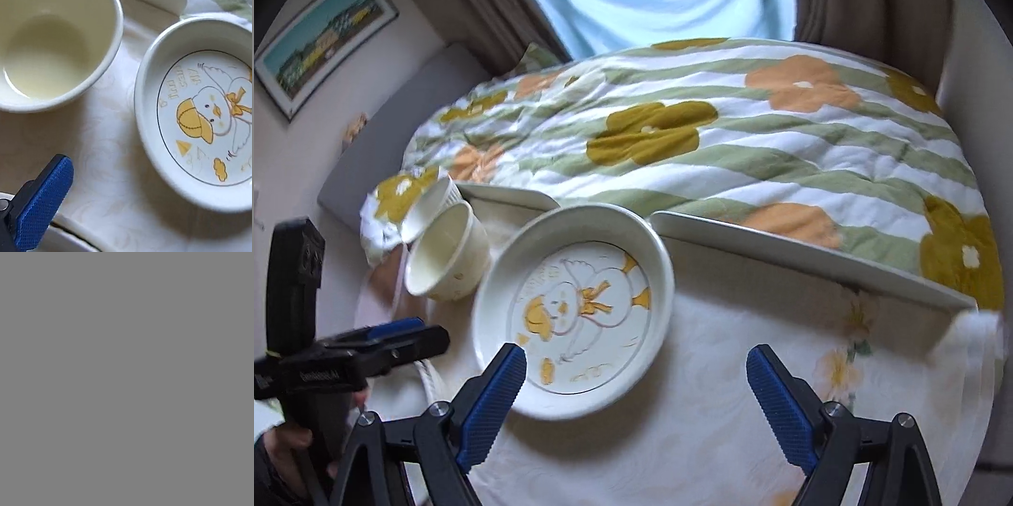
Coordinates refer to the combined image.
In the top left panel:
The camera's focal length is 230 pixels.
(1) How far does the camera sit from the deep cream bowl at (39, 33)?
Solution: 181 mm from the camera.
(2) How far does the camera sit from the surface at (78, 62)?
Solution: 182 mm from the camera.
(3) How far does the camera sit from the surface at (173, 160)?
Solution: 181 mm from the camera.
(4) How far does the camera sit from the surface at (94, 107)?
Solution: 179 mm from the camera.
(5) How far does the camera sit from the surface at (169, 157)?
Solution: 181 mm from the camera.
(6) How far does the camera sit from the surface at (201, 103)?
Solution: 193 mm from the camera.
